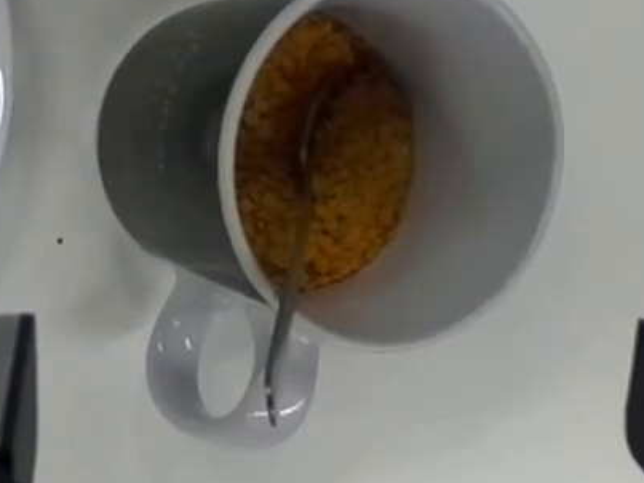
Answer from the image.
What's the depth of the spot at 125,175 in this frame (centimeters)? ~30.3 centimeters
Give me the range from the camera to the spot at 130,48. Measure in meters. ~0.323 meters
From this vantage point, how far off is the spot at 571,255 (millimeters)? ~408 millimeters
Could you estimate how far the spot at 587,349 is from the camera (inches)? ~16.4 inches
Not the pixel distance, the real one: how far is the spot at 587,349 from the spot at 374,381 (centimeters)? ~8.6 centimeters
